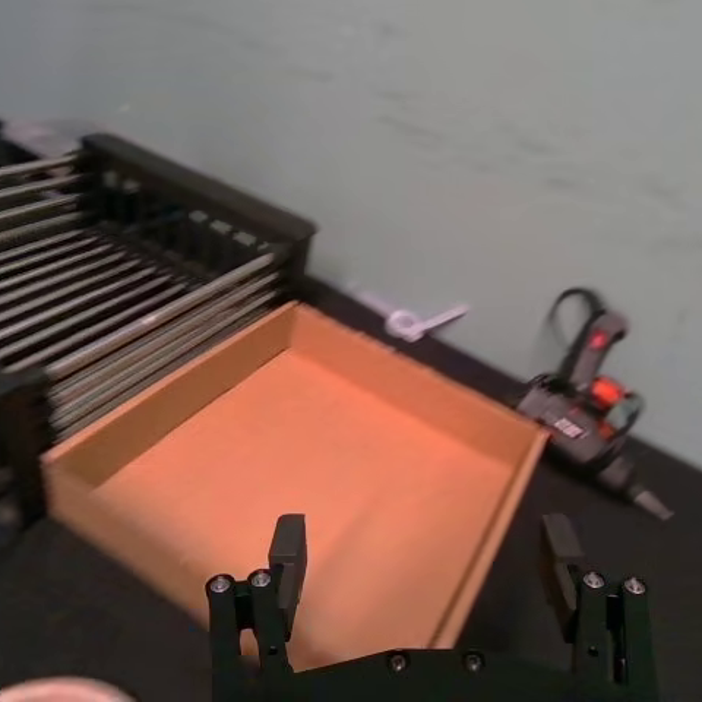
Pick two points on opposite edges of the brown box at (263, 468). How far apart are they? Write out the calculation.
Actual span ≈ 20.0 cm
Edge pixels: (130, 401), (482, 580)
Span in pixels = √((482 - 130)² + (580 - 401)²) = 395 px
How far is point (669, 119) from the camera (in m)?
0.348
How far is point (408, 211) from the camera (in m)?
0.462
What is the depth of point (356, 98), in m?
0.444
